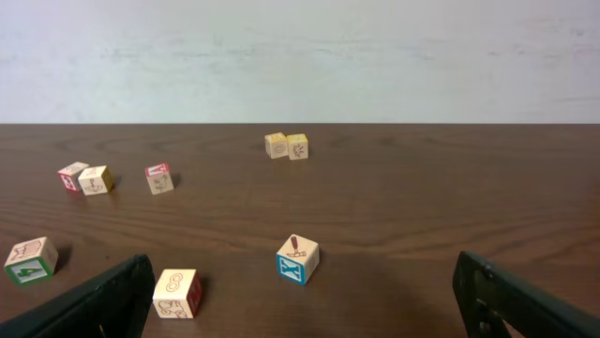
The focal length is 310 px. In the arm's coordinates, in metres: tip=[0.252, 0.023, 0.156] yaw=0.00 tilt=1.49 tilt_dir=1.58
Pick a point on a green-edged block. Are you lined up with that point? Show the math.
Green-edged block: at (30, 270)
Going straight down, the gripper lands: below the image
Gap right in the image ≈ -0.269 m
Gap up in the image ≈ 0.137 m
Image right, in the arm's axes = (cos(yaw), sin(yaw)) = (cos(0.00), sin(0.00)) = (1.000, 0.000)
Image up, in the arm's axes = (-sin(yaw), cos(yaw)) = (0.000, 1.000)
Move = gap right × image right + gap up × image up = -0.269 × (1.000, 0.000) + 0.137 × (0.000, 1.000) = (-0.269, 0.137) m
Target = tip + move = (0.252, 0.023) + (-0.269, 0.137) = (-0.017, 0.160) m
Distance to move = √((-0.269)² + 0.137²) = 0.302 m
Lined up (within 0.02 m)? 0.302 ≥ 0.02, so no
